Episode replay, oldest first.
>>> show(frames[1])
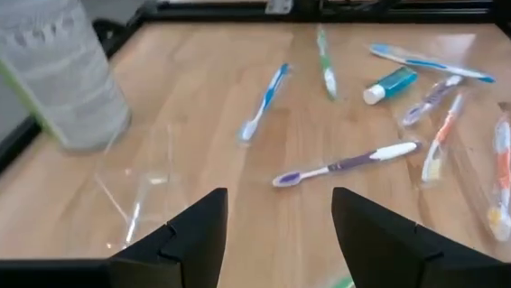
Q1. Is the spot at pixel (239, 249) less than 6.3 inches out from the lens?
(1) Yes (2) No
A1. 2

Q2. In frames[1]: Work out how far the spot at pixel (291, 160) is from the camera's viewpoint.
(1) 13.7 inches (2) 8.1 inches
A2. 1

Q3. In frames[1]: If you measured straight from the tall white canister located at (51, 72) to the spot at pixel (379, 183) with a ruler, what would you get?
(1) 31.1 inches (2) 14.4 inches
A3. 2

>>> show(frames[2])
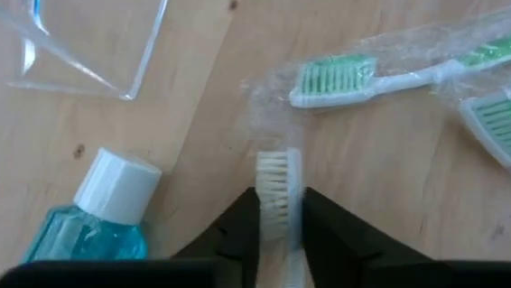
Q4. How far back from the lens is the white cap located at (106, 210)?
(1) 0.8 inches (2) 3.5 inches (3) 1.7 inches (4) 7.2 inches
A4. 2

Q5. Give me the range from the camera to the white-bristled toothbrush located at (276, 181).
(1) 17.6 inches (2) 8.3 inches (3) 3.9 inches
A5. 3

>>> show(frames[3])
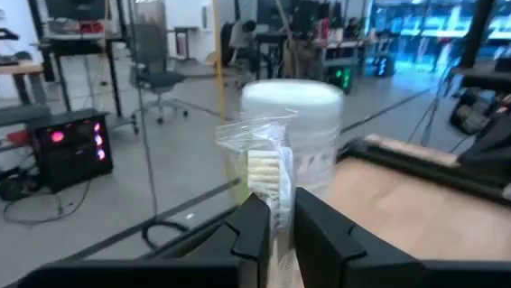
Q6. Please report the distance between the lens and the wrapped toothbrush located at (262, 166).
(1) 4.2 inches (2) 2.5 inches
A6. 1

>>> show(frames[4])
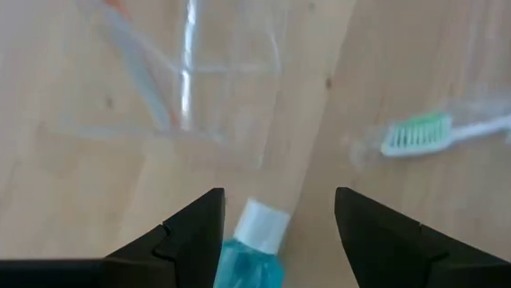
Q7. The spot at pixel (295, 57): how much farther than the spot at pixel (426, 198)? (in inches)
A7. 1.0 inches

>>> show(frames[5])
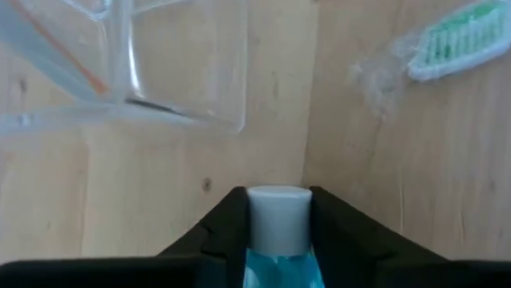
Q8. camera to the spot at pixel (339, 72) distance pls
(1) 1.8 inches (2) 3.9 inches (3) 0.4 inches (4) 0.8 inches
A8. 2

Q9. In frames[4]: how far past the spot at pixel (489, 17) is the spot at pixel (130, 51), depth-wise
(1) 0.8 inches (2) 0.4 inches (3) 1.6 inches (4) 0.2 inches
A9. 3

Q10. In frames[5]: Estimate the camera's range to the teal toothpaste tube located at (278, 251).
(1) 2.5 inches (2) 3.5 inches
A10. 2

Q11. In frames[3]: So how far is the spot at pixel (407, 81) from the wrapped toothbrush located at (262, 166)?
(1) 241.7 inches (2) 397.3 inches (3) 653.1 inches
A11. 1

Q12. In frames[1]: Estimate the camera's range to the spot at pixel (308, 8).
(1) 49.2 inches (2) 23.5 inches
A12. 2

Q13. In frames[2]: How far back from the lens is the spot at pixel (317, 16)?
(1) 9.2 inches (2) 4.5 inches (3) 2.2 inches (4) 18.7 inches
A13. 2

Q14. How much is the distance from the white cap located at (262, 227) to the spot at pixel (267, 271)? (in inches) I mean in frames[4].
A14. 0.8 inches

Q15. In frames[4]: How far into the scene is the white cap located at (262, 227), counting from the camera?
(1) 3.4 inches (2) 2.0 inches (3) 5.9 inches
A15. 3

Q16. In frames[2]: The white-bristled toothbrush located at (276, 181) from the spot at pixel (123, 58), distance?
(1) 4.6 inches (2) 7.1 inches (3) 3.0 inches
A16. 3

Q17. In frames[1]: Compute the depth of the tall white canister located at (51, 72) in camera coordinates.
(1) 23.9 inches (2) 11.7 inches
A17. 2

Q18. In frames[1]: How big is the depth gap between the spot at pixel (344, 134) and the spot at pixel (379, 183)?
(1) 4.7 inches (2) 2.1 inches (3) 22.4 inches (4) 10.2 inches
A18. 2

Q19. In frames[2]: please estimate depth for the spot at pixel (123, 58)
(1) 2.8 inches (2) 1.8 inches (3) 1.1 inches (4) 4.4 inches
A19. 4

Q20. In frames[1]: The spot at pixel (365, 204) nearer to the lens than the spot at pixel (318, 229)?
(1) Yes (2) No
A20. 1

